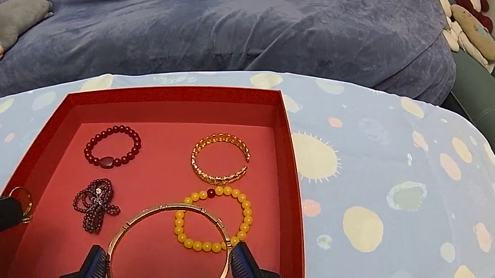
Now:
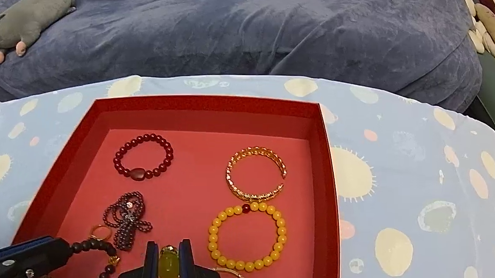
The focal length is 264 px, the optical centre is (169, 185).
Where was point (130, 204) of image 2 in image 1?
[98, 190]
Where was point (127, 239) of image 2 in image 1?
[95, 221]
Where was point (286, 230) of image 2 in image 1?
[251, 211]
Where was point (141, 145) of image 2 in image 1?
[110, 136]
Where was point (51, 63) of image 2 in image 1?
[27, 67]
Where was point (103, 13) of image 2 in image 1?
[79, 18]
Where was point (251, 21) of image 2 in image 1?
[222, 24]
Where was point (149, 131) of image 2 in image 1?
[118, 123]
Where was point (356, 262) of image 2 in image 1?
[324, 238]
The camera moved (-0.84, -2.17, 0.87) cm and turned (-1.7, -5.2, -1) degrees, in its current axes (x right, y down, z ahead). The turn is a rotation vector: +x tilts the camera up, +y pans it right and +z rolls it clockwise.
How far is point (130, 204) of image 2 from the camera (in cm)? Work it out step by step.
In image 1: (98, 190)
Lens distortion: small
Corrected for the turn = (98, 190) rotated by (1.7, 5.2, 1) degrees = (123, 181)
Shift in y = 181 - 204 = -23 px
Pixels from centre = 181 - 185 = -4 px
Depth = (focal length × move down - pixels from centre × move ahead) / shift = (264 × (-2.17) - (-4) × 0.87) / (-23) = (-572.88 - (-3.48)) / (-23) = -569.4 / (-23) = 24.8 cm
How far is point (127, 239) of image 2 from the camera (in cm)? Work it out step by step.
In image 1: (95, 221)
Lens distortion: small
Corrected for the turn = (95, 221) rotated by (1.7, 5.2, 1) degrees = (120, 211)
Shift in y = 211 - 239 = -28 px
Pixels from centre = 211 - 185 = 26 px
Depth = (focal length × move down - pixels from centre × move ahead) / shift = (264 × (-2.17) - 26 × 0.87) / (-28) = (-572.88 - 22.62) / (-28) = -595.5 / (-28) = 21.3 cm
